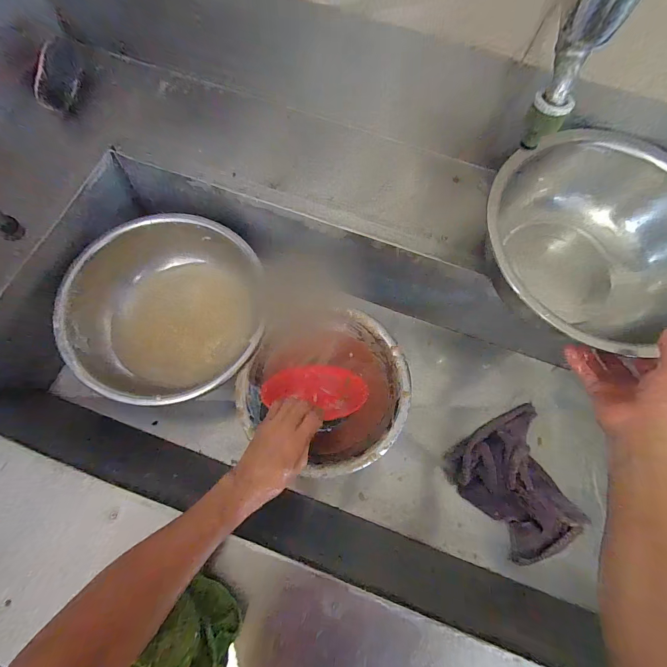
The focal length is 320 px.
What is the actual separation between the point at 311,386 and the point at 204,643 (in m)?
0.356

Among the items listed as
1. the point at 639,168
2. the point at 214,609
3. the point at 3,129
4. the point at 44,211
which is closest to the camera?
the point at 214,609

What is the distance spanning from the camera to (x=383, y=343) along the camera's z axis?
577 millimetres

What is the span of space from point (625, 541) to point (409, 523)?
0.352 meters

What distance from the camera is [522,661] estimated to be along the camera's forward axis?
0.381 meters

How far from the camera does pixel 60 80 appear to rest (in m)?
0.605

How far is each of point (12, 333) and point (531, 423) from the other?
953 millimetres

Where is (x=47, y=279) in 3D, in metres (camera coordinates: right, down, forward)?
(-0.490, -0.093, 0.548)

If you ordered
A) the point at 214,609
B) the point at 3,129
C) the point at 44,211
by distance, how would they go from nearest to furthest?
the point at 214,609 < the point at 3,129 < the point at 44,211

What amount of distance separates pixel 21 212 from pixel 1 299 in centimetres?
24.1

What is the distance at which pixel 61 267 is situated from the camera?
563 millimetres

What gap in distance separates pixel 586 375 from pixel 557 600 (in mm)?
405

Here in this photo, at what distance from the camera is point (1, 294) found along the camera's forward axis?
503mm

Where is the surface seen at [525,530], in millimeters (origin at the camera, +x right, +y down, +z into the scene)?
(331, 339, 551)

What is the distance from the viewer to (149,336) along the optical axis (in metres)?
0.616

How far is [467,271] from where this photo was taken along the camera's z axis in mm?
555

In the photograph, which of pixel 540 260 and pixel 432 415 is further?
pixel 432 415

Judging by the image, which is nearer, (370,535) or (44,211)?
(370,535)

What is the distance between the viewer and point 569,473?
0.592 meters

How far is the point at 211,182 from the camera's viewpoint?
0.584 metres

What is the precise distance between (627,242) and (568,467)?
1.332 feet

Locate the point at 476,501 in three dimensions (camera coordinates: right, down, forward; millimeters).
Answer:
(254, 300, 571)

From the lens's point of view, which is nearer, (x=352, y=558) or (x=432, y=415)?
(x=352, y=558)
